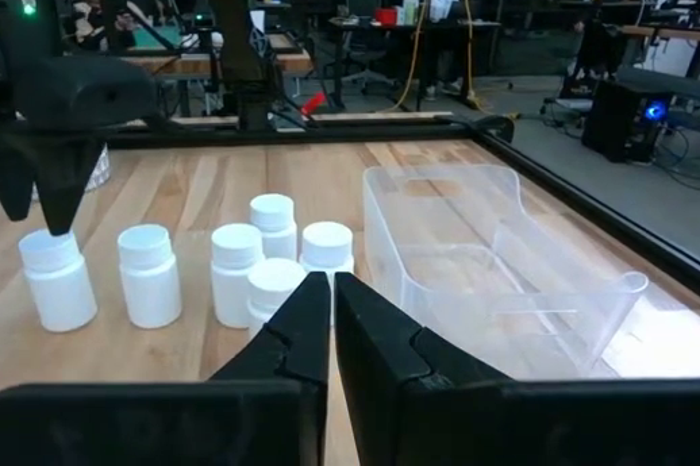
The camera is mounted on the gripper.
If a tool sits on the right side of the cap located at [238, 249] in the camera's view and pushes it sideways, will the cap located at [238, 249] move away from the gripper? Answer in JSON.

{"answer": "yes"}

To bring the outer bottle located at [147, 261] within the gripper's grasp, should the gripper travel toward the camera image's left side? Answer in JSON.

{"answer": "yes"}

